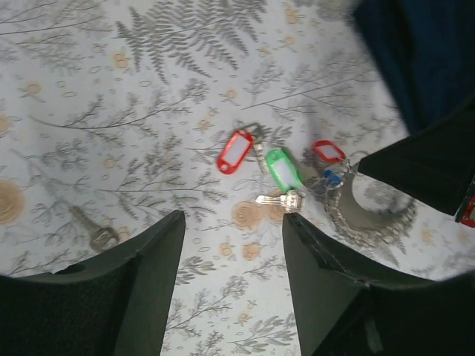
length the green-tagged key please
=> 4.6 cm
How wide does the green-tagged key measure?
=> 2.5 cm
Width across the red tag located at (233, 155), please.
=> 2.1 cm
wondering how long the red tag located at (233, 155) is
=> 4.8 cm
